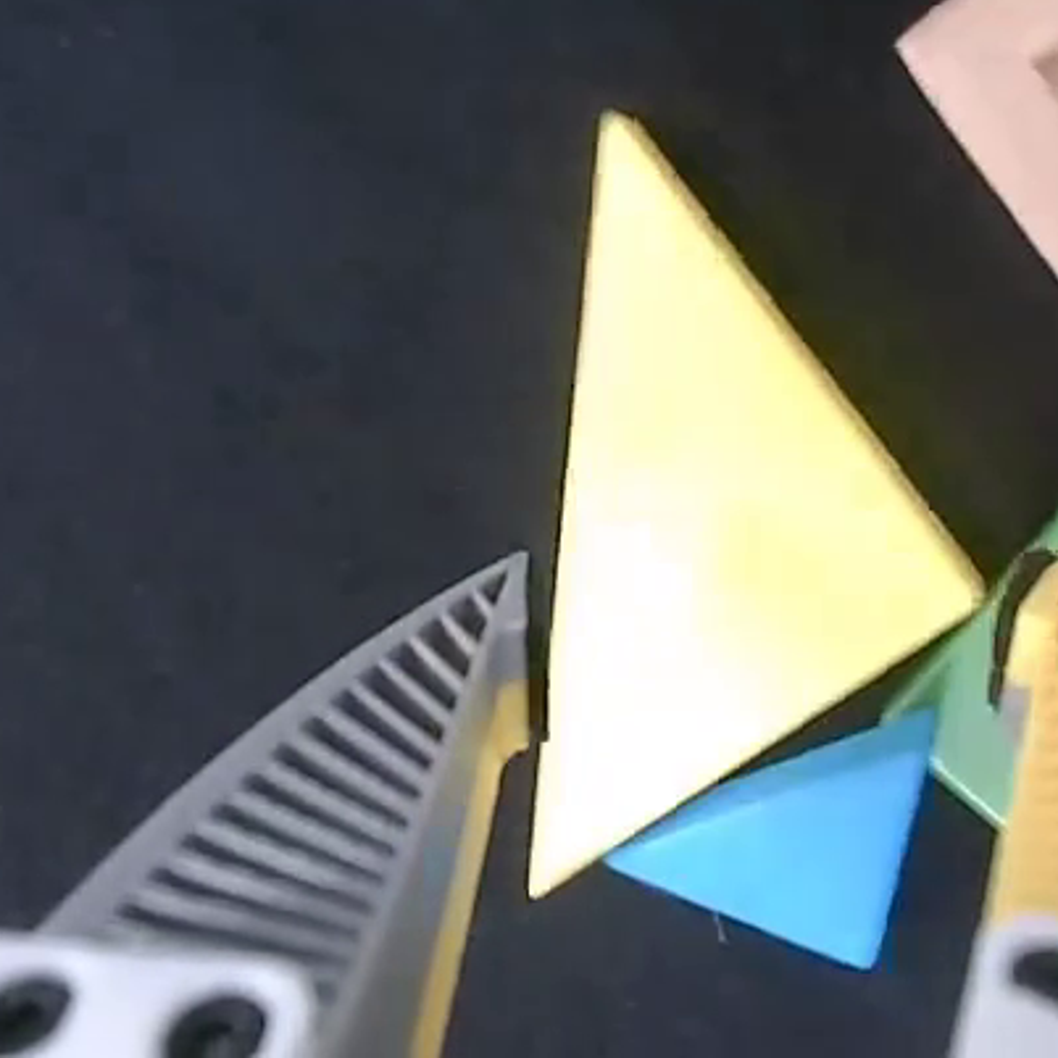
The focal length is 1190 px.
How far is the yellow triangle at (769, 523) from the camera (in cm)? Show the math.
Real size: about 4.3 cm
Edges: (563, 504), (951, 540)
Apparent size = sqrt((951 - 563)^2 + (540 - 504)^2) = 390 px
Distance = focal length * real size / apparent size = 1190 * 4.3 / 390 = 13.1 cm
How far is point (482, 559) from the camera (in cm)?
15.6
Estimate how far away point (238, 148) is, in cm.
15.9
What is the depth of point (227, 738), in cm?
17.3
